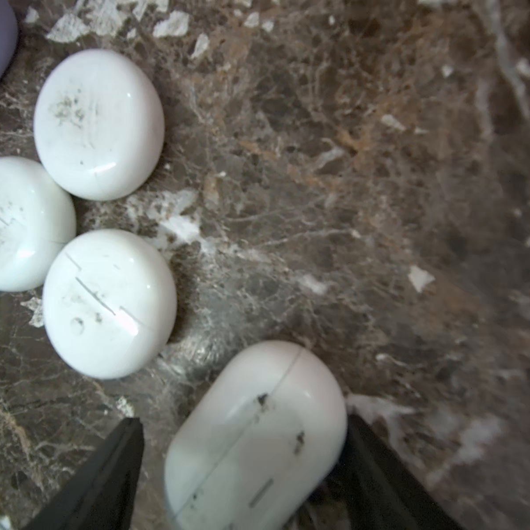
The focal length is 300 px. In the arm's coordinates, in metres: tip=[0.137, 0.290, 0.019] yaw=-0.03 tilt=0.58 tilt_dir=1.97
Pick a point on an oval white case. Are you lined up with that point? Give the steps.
Oval white case: at (255, 436)
Spot straight below the gripper: (237, 435)
Offset right in the picture ≈ 0.009 m
Offset up in the picture ≈ 0.006 m
Picture right, in the arm's axes = (cos(yaw), sin(yaw)) = (cos(-0.03), sin(-0.03)) = (1.000, -0.030)
Picture up, in the arm's axes = (-sin(yaw), cos(yaw)) = (0.030, 1.000)
Move = offset right × picture right + offset up × picture up = 0.009 × (1.000, -0.030) + 0.006 × (0.030, 1.000) = (0.009, 0.006) m
Target = tip + move = (0.137, 0.290) + (0.009, 0.006) = (0.146, 0.296) m
Length of the move = √(0.009² + 0.006²) = 0.011 m
Lined up (within 0.02 m)? 0.011 < 0.02, so yes
